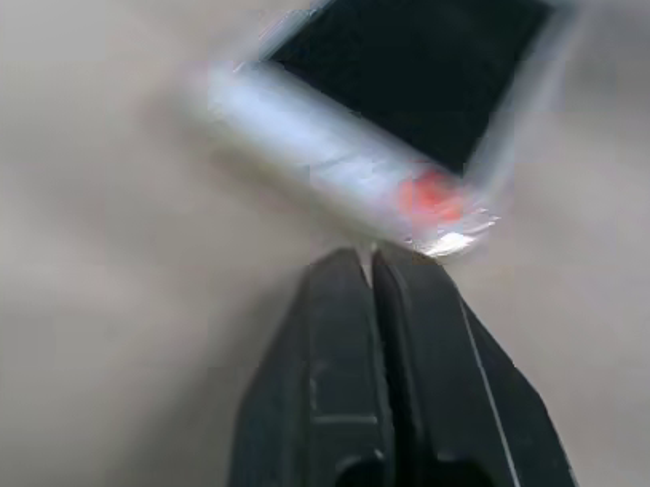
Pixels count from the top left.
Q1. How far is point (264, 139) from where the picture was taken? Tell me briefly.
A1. The camera sees point (264, 139) at a depth of 11.4 centimeters.

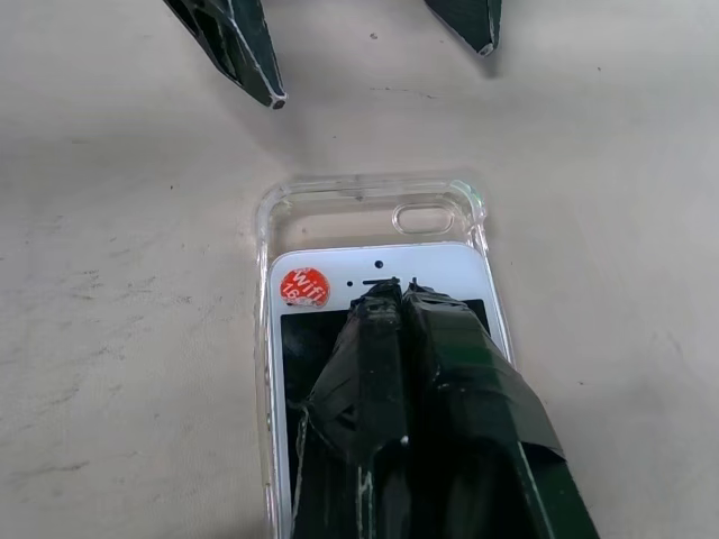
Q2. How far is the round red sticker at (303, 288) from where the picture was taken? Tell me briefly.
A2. The camera sees the round red sticker at (303, 288) at a depth of 10.3 centimeters.

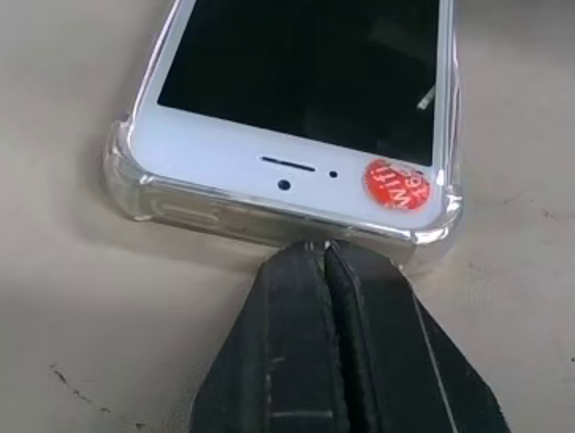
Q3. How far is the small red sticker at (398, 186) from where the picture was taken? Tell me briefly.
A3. The camera sees the small red sticker at (398, 186) at a depth of 10.9 centimeters.

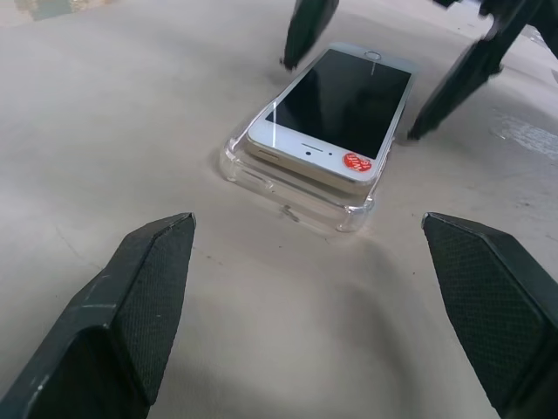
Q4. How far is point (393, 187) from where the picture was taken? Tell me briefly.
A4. The camera sees point (393, 187) at a depth of 15.1 centimeters.

